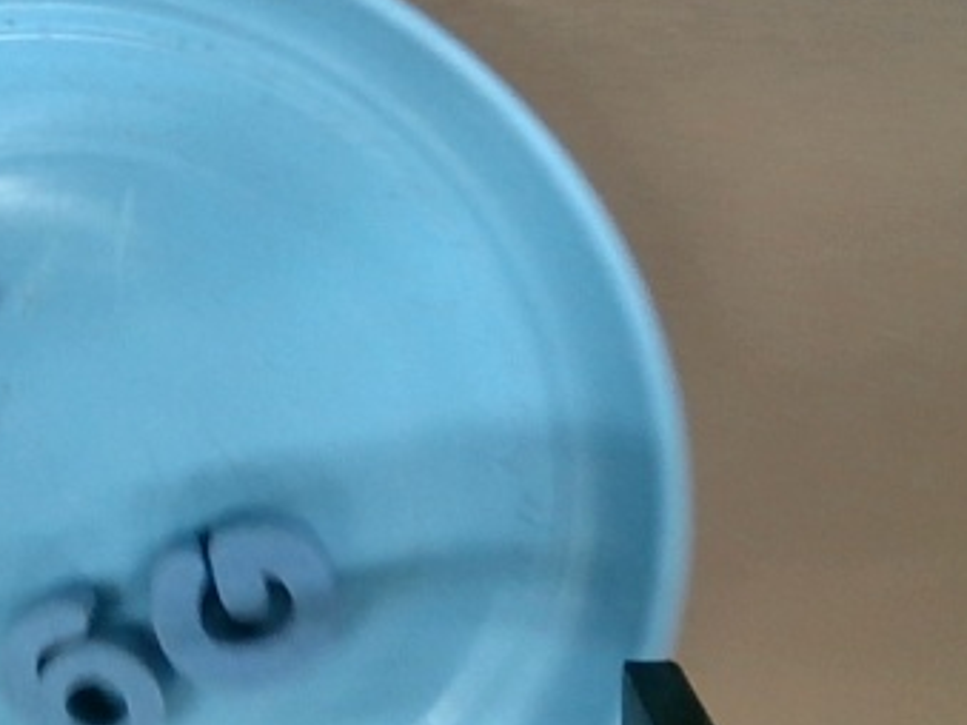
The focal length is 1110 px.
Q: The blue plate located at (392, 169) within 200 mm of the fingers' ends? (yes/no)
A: yes
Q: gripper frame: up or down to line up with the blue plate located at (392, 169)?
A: up
